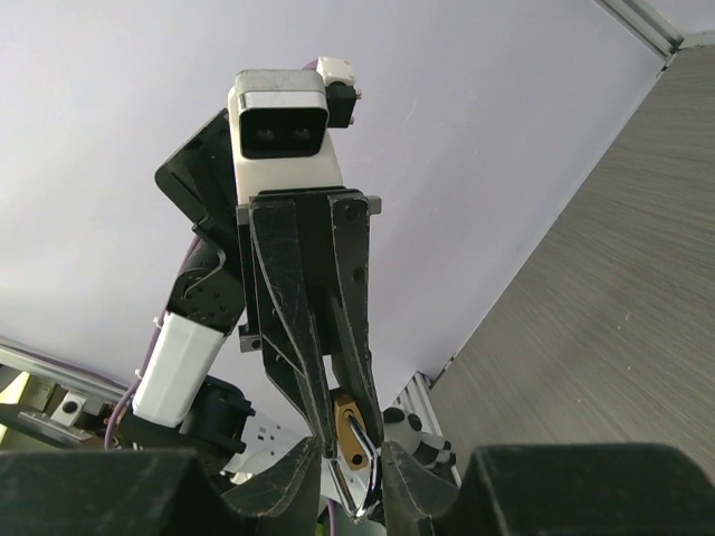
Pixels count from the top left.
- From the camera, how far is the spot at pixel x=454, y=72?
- 57.1 centimetres.
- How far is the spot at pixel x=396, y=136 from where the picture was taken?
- 59.2 centimetres.
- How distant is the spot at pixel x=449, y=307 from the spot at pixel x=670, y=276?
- 33.6 centimetres.
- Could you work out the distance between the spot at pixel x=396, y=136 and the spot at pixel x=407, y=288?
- 23.6 centimetres.
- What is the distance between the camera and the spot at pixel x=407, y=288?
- 69.6 centimetres.
